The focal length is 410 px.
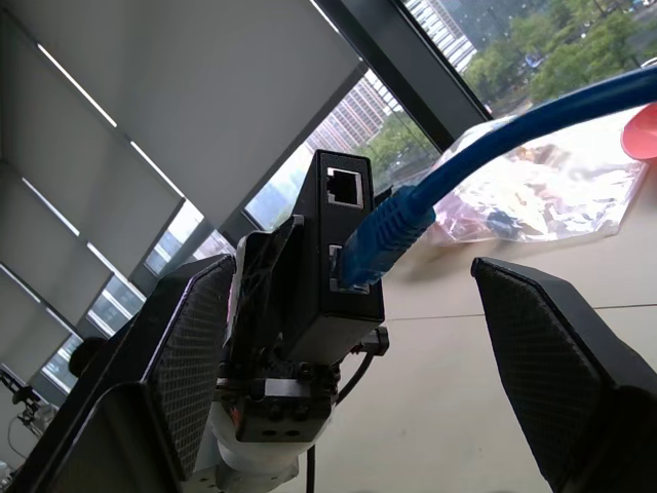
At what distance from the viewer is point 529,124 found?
0.234 feet

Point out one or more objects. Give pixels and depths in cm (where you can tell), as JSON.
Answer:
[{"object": "box", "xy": [334, 266], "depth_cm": 11.4}, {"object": "blue Ethernet cable", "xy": [386, 230]}]

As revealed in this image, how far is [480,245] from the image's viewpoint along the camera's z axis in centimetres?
49.6

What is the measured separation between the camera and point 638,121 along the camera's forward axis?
0.379 metres

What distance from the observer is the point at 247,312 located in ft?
0.529

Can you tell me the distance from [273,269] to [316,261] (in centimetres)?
3.0

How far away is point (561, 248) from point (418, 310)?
0.602 ft

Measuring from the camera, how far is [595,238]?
1.164ft

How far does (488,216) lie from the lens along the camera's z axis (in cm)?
47.2

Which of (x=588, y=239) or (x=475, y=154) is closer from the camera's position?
(x=475, y=154)

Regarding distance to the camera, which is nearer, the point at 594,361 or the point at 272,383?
the point at 594,361

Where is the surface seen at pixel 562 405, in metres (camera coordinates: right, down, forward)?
(0.040, 0.026, 0.067)

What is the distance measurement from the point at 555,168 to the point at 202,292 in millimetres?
472

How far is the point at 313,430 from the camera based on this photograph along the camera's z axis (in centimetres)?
16.6

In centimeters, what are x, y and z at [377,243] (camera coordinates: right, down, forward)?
(1.2, 0.0, 9.0)

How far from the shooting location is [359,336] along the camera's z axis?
0.395 feet

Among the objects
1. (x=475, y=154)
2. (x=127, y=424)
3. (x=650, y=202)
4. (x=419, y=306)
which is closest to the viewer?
(x=127, y=424)

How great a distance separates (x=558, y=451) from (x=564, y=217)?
39.2cm
